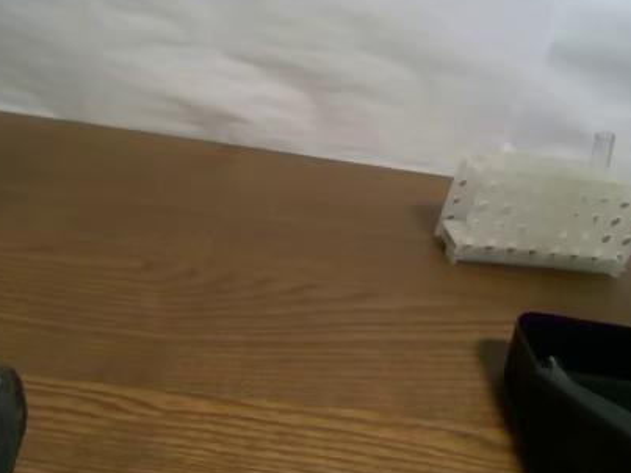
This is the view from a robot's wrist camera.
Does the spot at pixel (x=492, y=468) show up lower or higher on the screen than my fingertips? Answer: lower
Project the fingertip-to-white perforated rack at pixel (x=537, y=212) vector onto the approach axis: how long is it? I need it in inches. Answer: 13.9
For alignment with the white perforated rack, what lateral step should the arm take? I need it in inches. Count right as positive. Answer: 8.7
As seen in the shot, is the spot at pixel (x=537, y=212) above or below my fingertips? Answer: above
